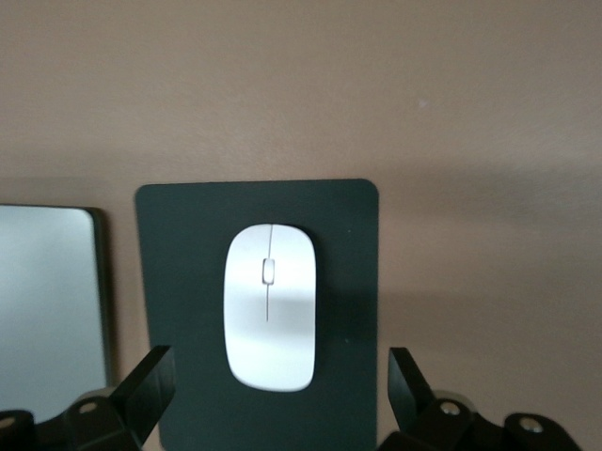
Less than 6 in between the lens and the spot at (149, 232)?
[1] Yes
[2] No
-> 2
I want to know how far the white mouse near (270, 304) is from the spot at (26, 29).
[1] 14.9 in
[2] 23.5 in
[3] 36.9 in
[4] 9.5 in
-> 4
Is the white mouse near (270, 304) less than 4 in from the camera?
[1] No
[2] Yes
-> 1
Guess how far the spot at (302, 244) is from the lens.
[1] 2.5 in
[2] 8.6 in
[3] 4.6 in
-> 2
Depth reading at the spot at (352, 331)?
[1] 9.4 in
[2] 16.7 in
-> 1
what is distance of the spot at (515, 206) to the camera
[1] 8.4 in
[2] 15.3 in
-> 1
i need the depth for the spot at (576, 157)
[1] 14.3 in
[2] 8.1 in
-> 2
